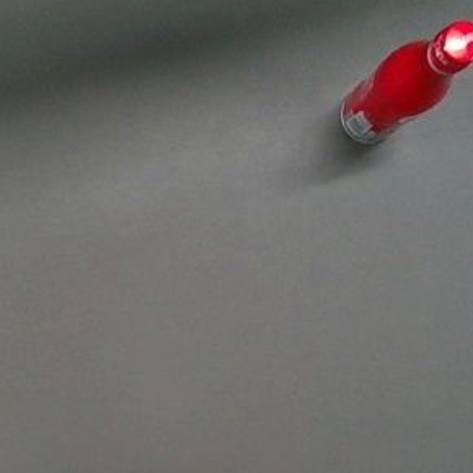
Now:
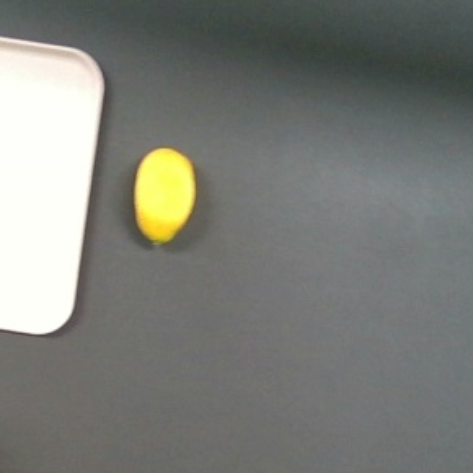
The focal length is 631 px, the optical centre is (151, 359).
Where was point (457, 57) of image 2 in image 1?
[100, 45]
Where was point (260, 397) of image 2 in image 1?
[72, 438]
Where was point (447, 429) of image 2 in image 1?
[265, 391]
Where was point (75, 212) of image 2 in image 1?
out of view
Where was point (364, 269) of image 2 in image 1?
[110, 279]
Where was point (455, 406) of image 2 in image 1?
[262, 366]
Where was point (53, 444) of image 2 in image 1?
out of view
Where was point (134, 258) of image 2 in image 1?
out of view
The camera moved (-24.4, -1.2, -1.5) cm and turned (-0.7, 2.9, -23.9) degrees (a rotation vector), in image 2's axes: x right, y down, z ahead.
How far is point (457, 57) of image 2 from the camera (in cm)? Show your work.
Match in image 1: (100, 45)
Lens distortion: small
Corrected for the turn = (100, 45) rotated by (0.7, -2.9, 23.9) degrees = (203, 35)
Parallax in x = 203 − 457 = -254 px
Pixels from centre = 203 − 151 = 52 px
Depth = (focal length × move right − pixels from centre × move ahead) / parallax = (631 × (-24.4) − 52 × (-1.5)) / (-254) = (-15396.4 − (-78)) / (-254) = -15318.4 / (-254) = 60.3 cm
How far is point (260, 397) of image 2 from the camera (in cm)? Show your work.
Match in image 1: (72, 438)
Lens distortion: small
Corrected for the turn = (72, 438) rotated by (0.7, -2.9, 23.9) degrees = (16, 385)
Parallax in x = 16 − 260 = -244 px
Pixels from centre = 16 − 151 = -135 px
Depth = (focal length × move right − pixels from centre × move ahead) / parallax = (631 × (-24.4) − (-135) × (-1.5)) / (-244) = (-15396.4 − 202.5) / (-244) = -15598.9 / (-244) = 63.9 cm
